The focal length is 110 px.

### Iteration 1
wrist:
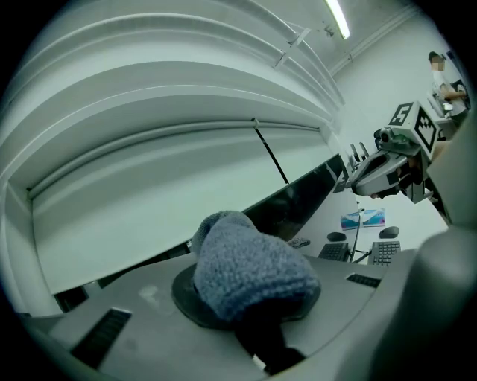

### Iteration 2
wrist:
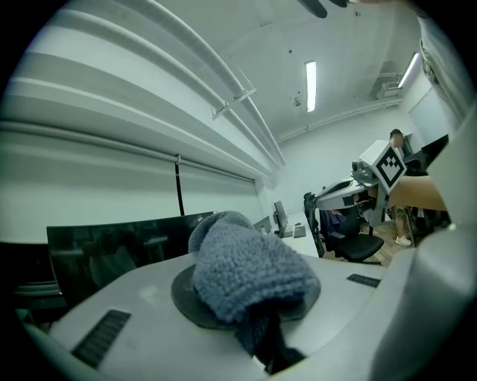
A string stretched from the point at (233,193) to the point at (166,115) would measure 119.0cm.
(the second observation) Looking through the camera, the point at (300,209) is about 269.9cm away.
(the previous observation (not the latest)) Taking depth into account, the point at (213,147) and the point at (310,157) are 112.9cm apart.
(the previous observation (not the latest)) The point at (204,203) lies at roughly 51.3cm from the camera.
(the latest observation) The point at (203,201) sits 104.8cm from the camera.
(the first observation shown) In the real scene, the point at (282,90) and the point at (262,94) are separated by 25.1cm, point to point.
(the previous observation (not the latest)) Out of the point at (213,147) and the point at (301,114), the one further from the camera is the point at (301,114).
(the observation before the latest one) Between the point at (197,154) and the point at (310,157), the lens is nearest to the point at (197,154).
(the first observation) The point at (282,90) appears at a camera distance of 84.8cm.
